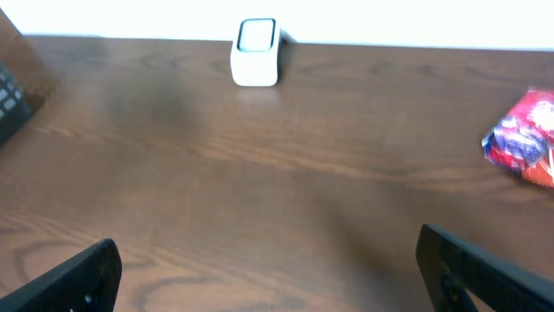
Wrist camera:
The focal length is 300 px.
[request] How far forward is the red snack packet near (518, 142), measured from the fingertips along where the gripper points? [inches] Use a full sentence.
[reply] In the pointing direction, the distance still to close between the jaws and the red snack packet near (518, 142) is 10.6 inches.
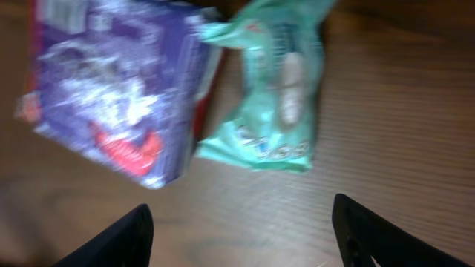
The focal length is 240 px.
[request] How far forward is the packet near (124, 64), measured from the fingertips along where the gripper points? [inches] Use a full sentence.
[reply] In the pointing direction, the distance still to close between the jaws and the packet near (124, 64) is 3.0 inches.
